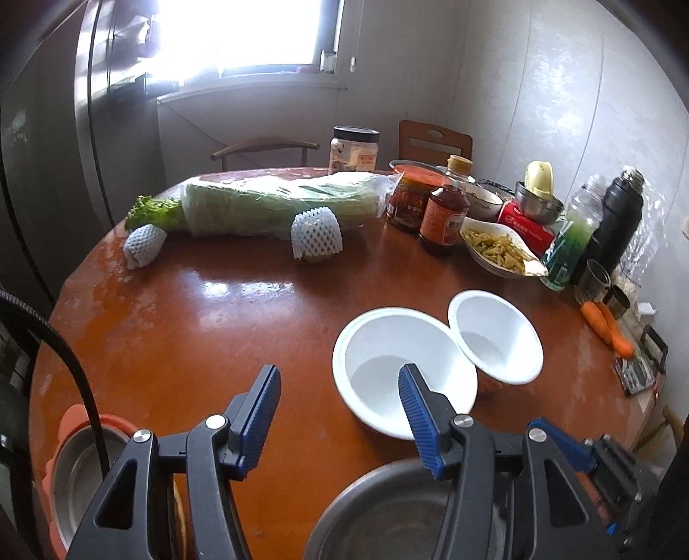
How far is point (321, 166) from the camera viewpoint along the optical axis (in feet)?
4.047

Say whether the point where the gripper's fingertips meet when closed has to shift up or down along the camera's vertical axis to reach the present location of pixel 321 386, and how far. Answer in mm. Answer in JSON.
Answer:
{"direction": "down", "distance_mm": 38}

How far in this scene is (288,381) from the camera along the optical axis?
218 millimetres

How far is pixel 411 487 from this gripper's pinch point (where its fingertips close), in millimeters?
102

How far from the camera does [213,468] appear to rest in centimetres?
5.5

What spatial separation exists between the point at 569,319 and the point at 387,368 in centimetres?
35.2

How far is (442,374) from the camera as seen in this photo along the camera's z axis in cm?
20.4

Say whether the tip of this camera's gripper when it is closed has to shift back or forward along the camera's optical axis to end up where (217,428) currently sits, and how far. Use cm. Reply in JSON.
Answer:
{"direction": "back", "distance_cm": 5.9}

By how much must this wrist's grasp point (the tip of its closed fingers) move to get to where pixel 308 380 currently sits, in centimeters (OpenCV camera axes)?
(-2.9, 3.4, 9.0)

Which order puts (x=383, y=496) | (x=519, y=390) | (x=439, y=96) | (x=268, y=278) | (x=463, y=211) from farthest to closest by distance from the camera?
(x=439, y=96), (x=463, y=211), (x=268, y=278), (x=519, y=390), (x=383, y=496)

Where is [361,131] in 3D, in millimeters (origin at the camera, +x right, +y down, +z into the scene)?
(39, -333, 444)

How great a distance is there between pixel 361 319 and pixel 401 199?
0.903 ft

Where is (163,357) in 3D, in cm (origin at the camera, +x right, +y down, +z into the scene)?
(-17.3, 5.5, 21.1)

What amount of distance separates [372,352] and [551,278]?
381 millimetres

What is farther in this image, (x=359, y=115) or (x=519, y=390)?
(x=359, y=115)

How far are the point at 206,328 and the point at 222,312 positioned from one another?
0.084ft

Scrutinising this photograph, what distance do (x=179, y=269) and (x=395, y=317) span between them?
10.93 inches

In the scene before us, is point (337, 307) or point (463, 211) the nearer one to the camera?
point (337, 307)

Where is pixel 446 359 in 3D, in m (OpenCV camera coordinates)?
(0.086, 0.048, 0.204)

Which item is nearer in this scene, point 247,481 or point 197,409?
point 247,481

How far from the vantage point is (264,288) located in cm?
29.4

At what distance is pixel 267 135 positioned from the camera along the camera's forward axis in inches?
41.71

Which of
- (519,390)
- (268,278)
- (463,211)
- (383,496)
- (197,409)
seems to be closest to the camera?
(383,496)

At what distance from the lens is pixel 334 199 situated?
333 mm

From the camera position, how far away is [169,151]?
925 mm

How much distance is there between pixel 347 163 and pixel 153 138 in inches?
40.16

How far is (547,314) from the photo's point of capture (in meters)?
0.321
